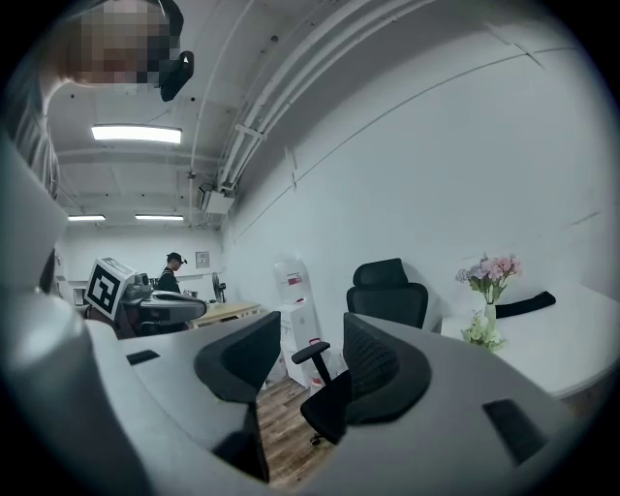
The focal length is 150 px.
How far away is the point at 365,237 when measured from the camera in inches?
39.65

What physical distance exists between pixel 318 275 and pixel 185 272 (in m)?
4.882

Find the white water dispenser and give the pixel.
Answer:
[296,291]

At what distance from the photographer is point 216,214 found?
4074 mm

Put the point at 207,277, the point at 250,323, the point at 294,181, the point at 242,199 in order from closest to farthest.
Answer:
the point at 250,323 < the point at 294,181 < the point at 242,199 < the point at 207,277

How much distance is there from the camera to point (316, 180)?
1354 millimetres

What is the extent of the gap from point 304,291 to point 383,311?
0.825m

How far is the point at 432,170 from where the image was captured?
0.648 m

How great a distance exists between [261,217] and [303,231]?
43.13 inches

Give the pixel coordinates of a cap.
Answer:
(173, 257)

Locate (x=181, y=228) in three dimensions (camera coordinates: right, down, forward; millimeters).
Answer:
(-4341, -541, 3988)

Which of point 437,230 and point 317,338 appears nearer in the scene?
point 437,230

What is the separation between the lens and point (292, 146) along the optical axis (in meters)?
1.655

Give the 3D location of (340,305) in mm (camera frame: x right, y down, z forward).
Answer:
(258, 525, 1178)

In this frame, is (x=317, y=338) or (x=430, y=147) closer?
(x=430, y=147)

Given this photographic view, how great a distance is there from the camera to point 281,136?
1833 millimetres

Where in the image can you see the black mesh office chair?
(388,291)

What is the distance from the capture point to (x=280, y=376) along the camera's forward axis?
131.3cm

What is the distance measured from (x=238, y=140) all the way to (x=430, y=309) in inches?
94.05

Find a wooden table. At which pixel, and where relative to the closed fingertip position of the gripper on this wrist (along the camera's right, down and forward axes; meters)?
(227, 311), offset (-1.218, 0.942, 1.771)

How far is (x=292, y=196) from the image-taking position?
1.653m
